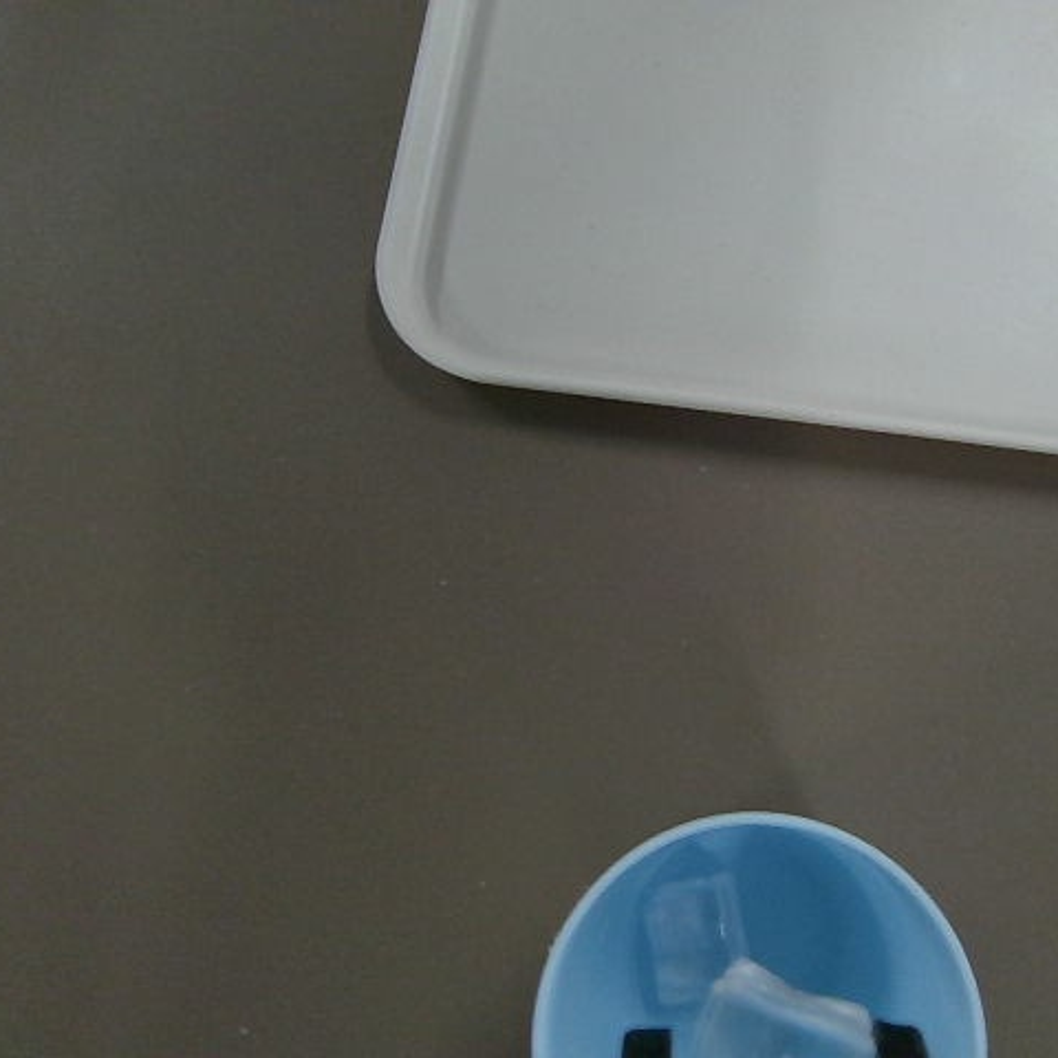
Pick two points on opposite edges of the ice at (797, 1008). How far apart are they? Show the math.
Actual span ≈ 2.6 cm
Opposite edges: (704, 1008), (862, 1008)
Span in pixels = 862 − 704 = 158 px
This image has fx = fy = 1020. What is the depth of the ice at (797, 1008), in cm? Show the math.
Distance = focal length × actual span ÷ span in pixels = 1020 × 2.6 ÷ 158 = 16.8 cm
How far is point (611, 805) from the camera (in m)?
0.262
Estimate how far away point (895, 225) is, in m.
0.286
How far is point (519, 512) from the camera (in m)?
0.277
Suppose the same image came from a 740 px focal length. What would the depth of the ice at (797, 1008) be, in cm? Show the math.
Distance = focal length × actual span ÷ span in pixels = 740 × 2.6 ÷ 158 = 12.2 cm
